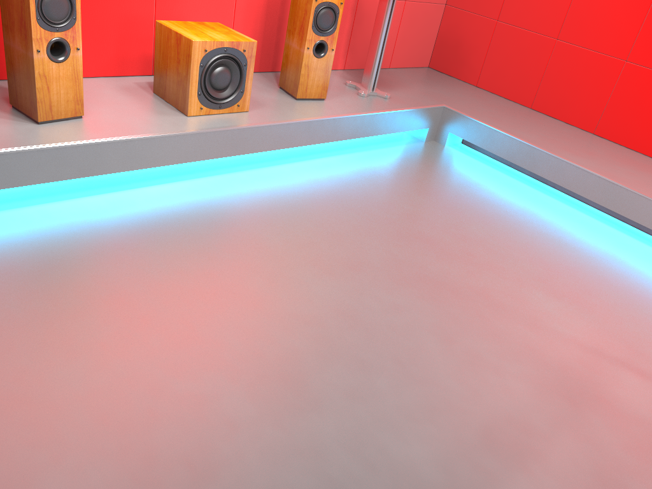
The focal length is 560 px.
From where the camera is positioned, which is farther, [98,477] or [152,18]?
[152,18]

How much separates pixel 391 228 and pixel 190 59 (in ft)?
3.98

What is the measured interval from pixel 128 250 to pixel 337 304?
806mm

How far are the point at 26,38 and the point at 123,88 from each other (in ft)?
2.38

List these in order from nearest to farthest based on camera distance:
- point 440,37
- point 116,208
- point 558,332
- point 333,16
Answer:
point 558,332
point 116,208
point 333,16
point 440,37

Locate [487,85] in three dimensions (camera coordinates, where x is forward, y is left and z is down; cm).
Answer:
(440, -126, -124)

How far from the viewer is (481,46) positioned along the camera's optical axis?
14.3 feet

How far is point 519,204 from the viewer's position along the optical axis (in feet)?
10.6

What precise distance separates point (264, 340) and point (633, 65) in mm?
3166

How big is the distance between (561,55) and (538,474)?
10.6 ft

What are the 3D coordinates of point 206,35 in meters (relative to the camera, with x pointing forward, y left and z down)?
(2.65, 0.56, -0.98)

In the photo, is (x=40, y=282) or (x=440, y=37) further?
(x=440, y=37)

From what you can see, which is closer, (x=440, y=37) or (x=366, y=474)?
(x=366, y=474)

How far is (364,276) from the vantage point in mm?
2272

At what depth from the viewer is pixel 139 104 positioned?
2734 millimetres

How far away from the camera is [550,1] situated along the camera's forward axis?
3910mm

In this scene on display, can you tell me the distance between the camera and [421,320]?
82.3 inches

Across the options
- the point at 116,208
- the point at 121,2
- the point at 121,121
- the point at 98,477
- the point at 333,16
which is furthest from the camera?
the point at 333,16

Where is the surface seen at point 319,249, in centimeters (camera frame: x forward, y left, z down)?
(238, 3, 2)

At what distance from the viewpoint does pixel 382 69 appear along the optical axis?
4.38 meters

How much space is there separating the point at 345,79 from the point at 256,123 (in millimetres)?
1309

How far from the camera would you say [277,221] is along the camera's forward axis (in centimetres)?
253

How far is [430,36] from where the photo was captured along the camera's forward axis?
4580 mm
